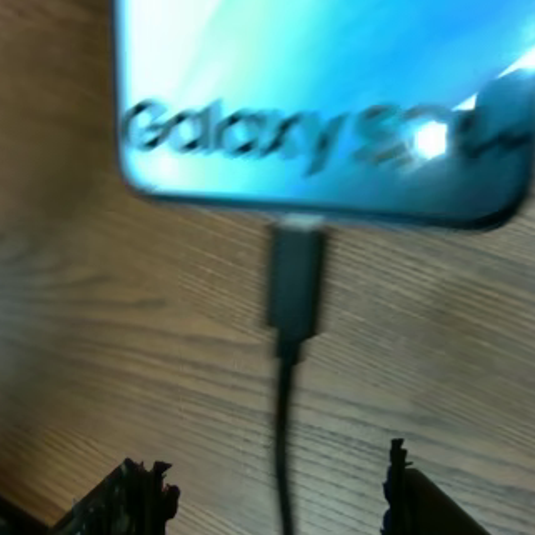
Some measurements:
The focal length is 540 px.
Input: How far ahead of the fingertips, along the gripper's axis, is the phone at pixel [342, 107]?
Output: Something like 0.8 inches.
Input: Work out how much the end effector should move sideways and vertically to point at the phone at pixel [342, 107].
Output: 0.4 inches to the right and 2.5 inches up, roughly.
